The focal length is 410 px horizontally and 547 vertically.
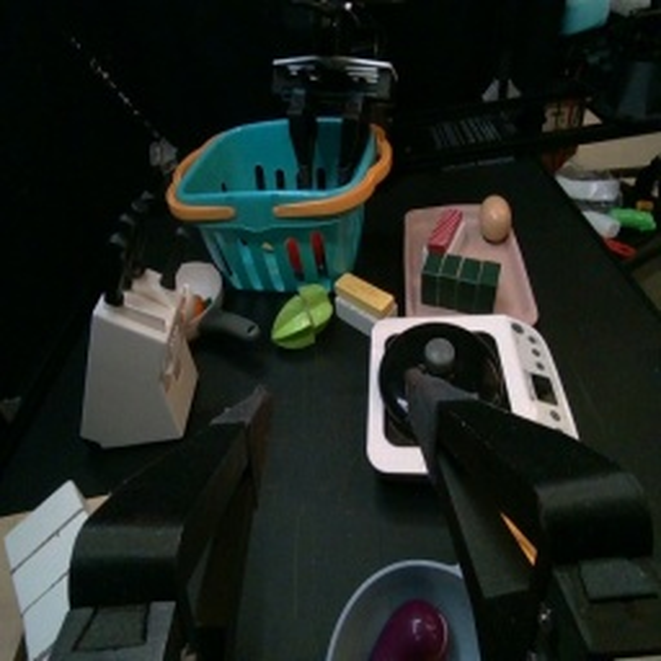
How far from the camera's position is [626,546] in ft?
0.236

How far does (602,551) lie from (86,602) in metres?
0.091

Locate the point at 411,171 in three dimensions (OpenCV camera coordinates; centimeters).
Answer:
(15.4, -23.5, 78.0)

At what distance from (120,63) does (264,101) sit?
297mm

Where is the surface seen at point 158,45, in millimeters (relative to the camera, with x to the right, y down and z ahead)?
(-361, -453, 836)

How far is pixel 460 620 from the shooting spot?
0.932ft

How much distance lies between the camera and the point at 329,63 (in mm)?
464

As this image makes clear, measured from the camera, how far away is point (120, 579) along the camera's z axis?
68 millimetres

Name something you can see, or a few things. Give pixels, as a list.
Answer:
- bowl (375, 602)
- white scale (517, 378)
- white knife block (145, 362)

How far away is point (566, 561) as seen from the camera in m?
0.072

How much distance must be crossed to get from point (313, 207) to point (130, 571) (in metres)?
0.431

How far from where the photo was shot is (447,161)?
77.5 cm

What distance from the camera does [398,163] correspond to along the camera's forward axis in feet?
2.558

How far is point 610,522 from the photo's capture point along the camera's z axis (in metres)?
0.072

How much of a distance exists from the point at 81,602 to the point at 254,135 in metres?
0.698
